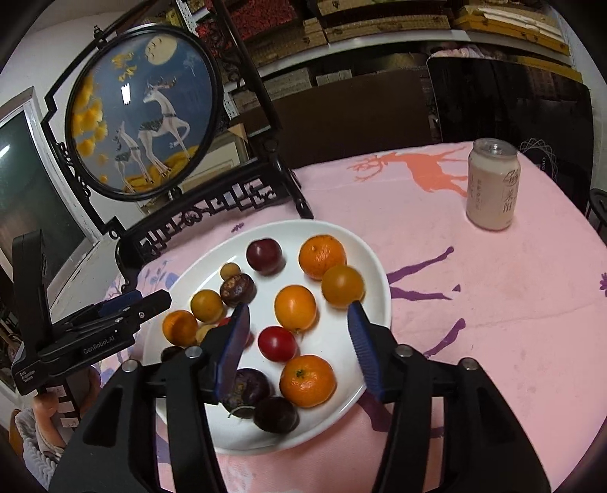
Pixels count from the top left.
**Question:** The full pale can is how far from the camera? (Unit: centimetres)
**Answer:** 16.9 centimetres

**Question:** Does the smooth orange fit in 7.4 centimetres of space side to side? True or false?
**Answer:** true

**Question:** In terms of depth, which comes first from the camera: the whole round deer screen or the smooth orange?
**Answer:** the smooth orange

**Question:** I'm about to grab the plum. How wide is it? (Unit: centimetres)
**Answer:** 4.0 centimetres

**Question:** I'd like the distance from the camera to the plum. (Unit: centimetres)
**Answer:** 24.8 centimetres

